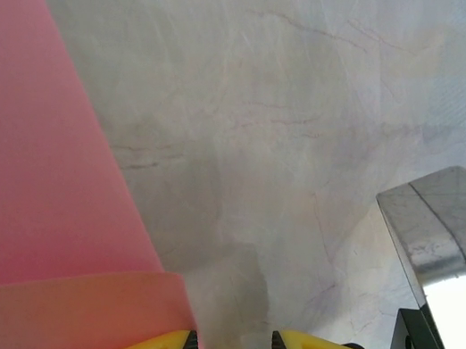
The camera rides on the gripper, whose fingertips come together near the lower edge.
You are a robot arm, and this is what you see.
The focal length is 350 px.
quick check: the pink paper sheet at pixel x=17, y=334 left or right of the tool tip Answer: Easy: left.
